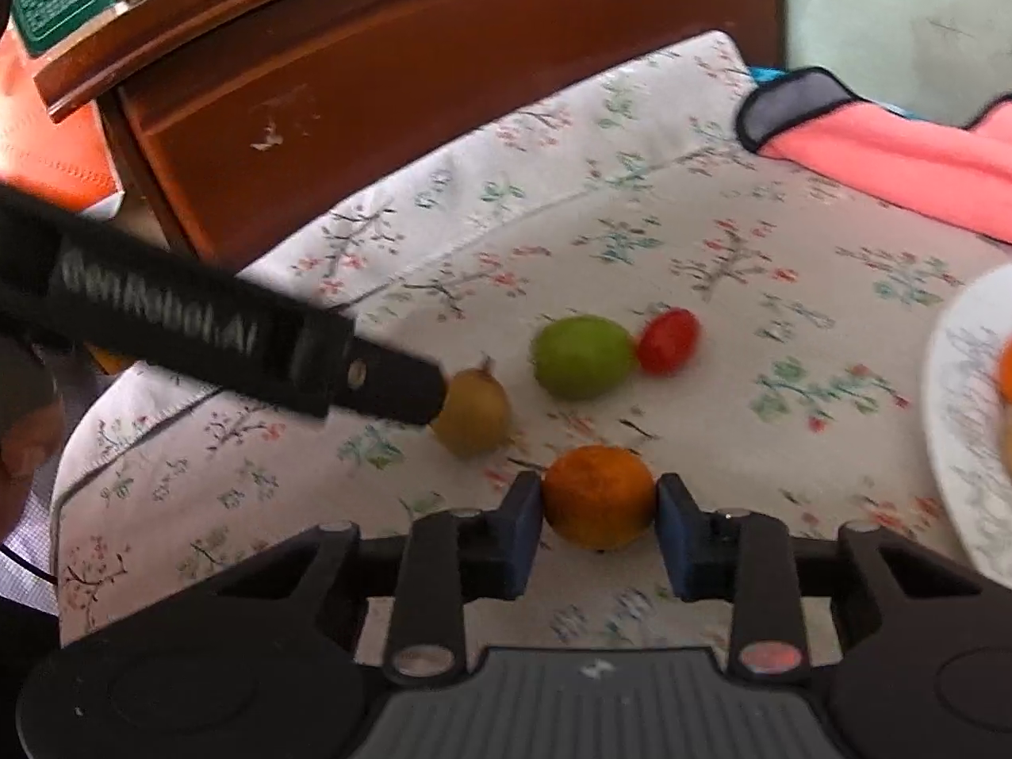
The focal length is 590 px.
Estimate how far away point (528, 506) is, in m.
0.117
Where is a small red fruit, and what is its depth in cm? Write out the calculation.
Position in the image: (672, 339)
Endpoints: (652, 374), (684, 309)
Span in pixels = sqrt((684 - 652)^2 + (374 - 309)^2) = 72 px
Real span ≈ 2.6 cm
Distance from the camera = focal length * real span / span in pixels = 590 * 2.6 / 72 = 21.3 cm
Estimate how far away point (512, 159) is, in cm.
31.0
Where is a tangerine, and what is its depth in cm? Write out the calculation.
Position in the image: (596, 492)
Endpoints: (599, 446), (599, 550)
Span in pixels = 550 - 446 = 104 px
Real span ≈ 2.5 cm
Distance from the camera = focal length * real span / span in pixels = 590 * 2.5 / 104 = 14.2 cm
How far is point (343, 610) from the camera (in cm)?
7.1
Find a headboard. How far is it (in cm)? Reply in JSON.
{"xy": [310, 59], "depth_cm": 24.6}
